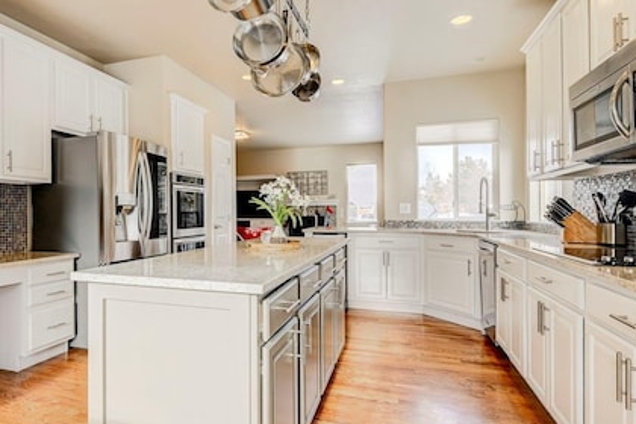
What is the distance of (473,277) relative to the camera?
14.1ft

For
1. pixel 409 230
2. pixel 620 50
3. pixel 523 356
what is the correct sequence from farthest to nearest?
pixel 409 230, pixel 523 356, pixel 620 50

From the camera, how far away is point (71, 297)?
10.1 ft

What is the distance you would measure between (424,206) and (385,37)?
6.98 feet

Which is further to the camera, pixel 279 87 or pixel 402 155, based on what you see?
pixel 402 155

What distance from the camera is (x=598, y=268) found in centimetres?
180

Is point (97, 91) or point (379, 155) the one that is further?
point (379, 155)

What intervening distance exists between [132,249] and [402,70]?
3.43 meters

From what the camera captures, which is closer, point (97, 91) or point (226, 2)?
point (226, 2)

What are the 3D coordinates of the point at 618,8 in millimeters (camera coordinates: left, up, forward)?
(-1371, 940, 2306)

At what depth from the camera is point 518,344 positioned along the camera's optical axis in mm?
2841

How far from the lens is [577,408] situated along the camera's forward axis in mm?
1924

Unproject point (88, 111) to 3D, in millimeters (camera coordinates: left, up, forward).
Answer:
(1998, 874, 3531)

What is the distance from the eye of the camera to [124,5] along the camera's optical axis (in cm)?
308

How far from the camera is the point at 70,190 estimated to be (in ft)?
10.3

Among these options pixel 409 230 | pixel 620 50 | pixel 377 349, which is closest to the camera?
pixel 620 50

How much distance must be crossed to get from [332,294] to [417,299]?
2477mm

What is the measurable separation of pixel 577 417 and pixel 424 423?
697mm

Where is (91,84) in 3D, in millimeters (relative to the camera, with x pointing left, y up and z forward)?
(1982, 1115, 3566)

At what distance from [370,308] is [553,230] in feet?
6.36

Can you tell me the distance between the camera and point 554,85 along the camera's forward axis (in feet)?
10.2

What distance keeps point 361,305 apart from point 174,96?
3.07 meters

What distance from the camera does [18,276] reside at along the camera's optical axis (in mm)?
2609
